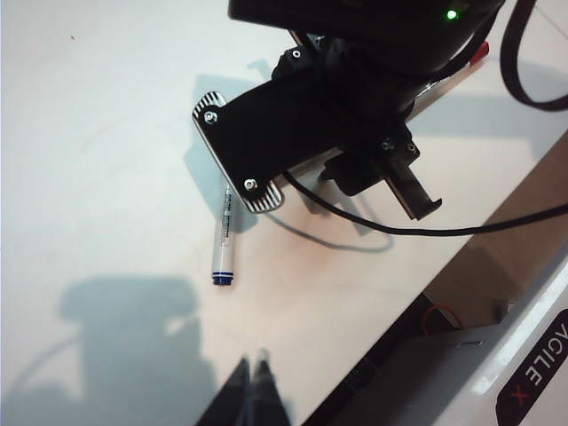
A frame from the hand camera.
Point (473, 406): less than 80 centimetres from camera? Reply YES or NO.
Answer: YES
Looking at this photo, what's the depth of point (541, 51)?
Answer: 43.6 centimetres
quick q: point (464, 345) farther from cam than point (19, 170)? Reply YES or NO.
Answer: YES
